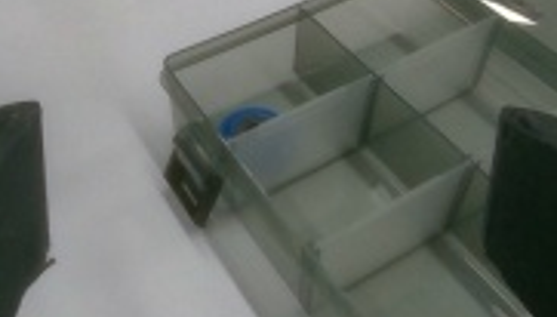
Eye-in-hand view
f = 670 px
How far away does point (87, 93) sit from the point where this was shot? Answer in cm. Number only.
29.5
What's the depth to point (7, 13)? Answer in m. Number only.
0.329
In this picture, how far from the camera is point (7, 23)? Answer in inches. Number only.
12.8
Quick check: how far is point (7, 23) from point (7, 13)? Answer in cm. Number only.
0.8
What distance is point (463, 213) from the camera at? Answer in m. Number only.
0.251
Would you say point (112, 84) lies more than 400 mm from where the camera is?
no
